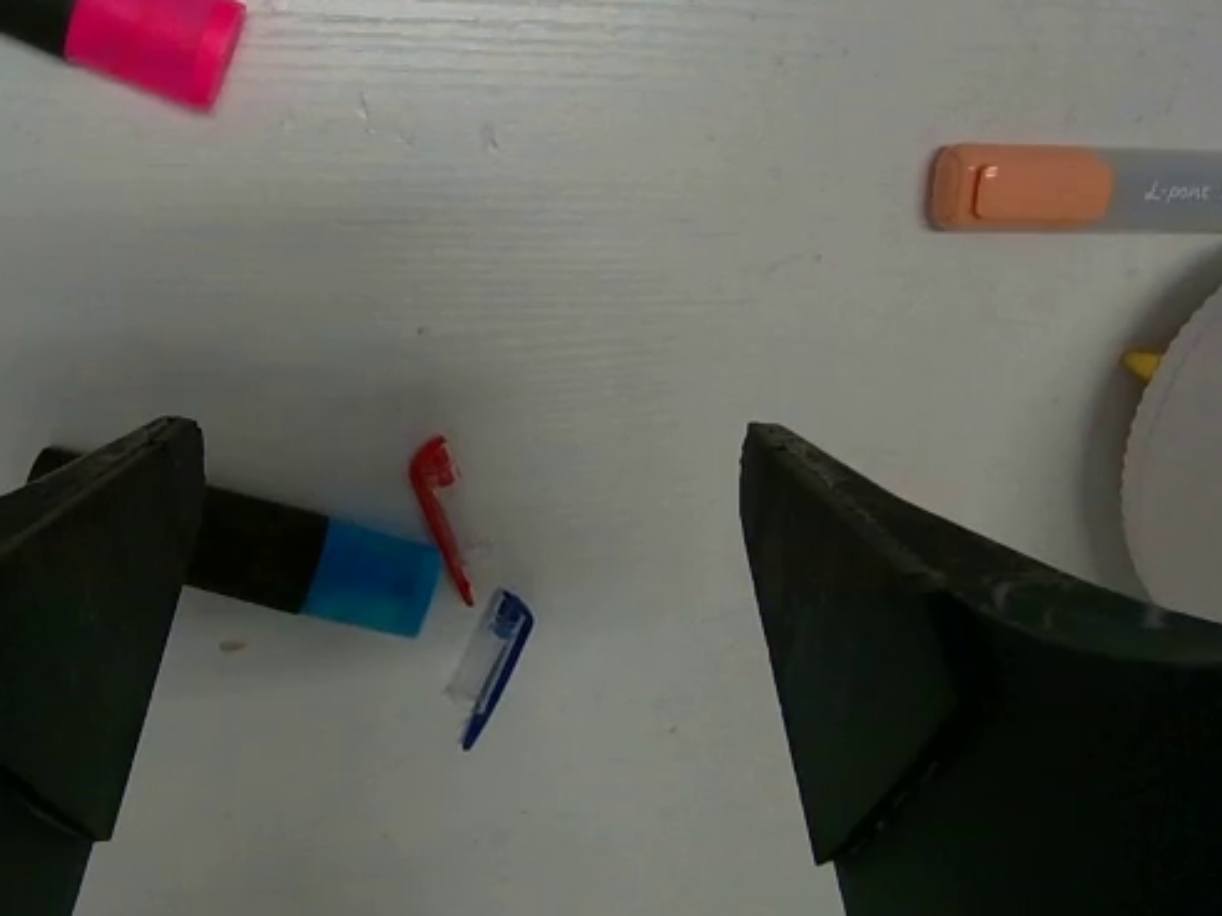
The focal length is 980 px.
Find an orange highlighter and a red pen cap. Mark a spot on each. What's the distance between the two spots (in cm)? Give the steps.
Orange highlighter: at (1116, 192), depth ≈ 27.0 cm
Red pen cap: at (439, 514), depth ≈ 26.6 cm
Gap across the image ≈ 20.8 cm
Depth gap = 27.0 - 26.6 = 0.4 cm
Straight-line distance = sqrt(gap across the image^2 + depth gap^2) = sqrt(20.8^2 + 0.4^2) = 20.8 cm
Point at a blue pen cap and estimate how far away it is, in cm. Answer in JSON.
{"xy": [496, 665], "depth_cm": 28.3}
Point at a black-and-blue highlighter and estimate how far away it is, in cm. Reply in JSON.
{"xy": [312, 561], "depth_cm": 24.9}
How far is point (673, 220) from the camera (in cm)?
26.1
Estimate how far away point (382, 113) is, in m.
0.240
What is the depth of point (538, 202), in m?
0.253
